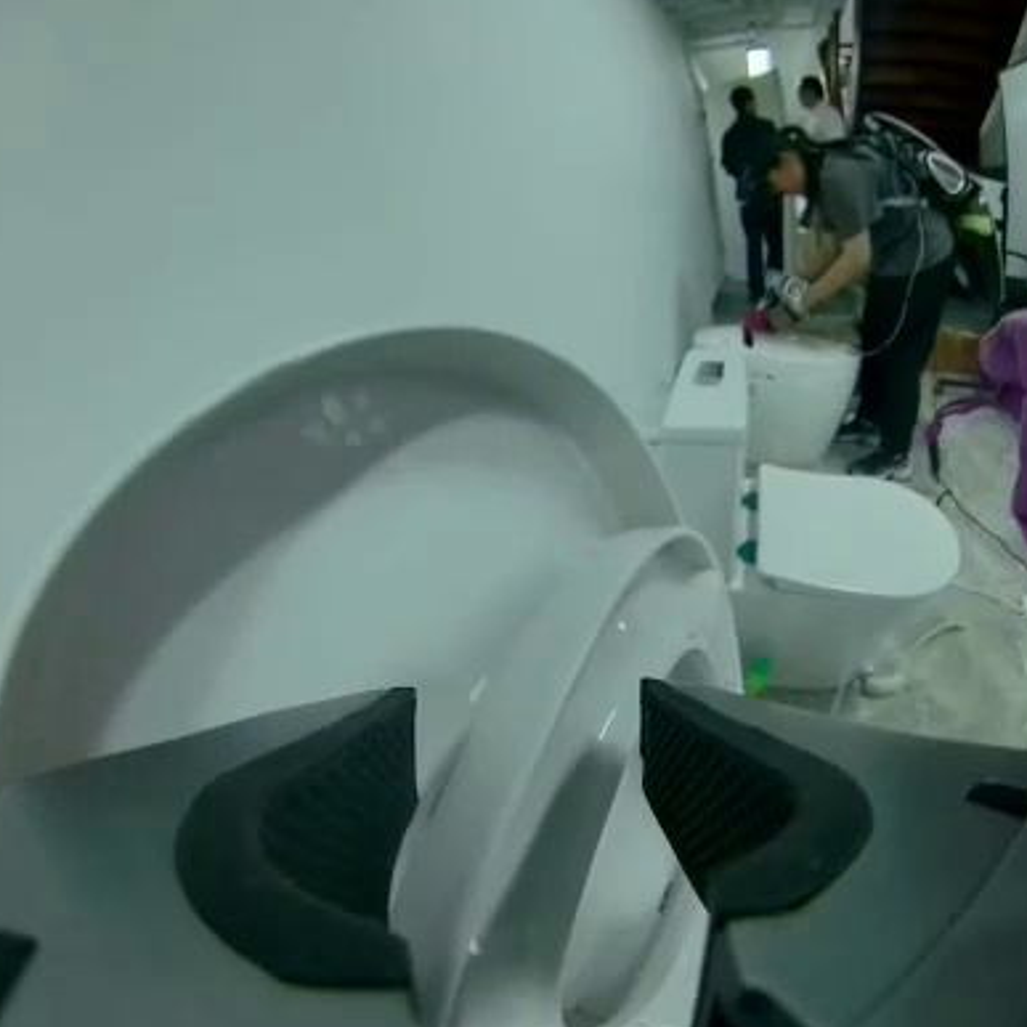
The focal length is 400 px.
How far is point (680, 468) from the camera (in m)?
0.620
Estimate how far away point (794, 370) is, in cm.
136.2
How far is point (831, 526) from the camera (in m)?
0.724
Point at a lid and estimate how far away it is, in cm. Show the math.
Location: (709, 396)
Endpoints: (672, 395), (747, 395)
Apparent size = 747 − 672 = 75 px
Real size ≈ 12.9 cm
Distance from the camera = focal length × real size ÷ apparent size = 400 × 12.9 ÷ 75 = 68.8 cm
